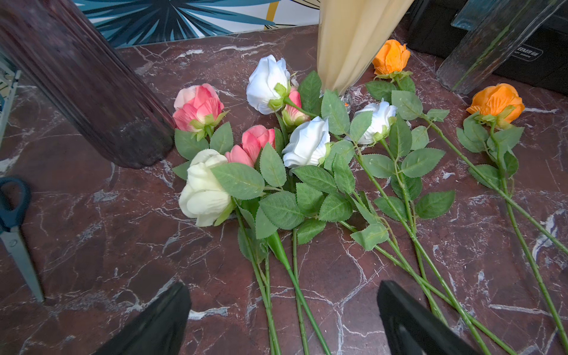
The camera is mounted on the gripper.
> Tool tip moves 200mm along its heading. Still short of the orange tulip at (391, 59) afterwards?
yes
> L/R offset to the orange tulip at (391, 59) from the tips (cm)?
Looks like 20.4cm right.
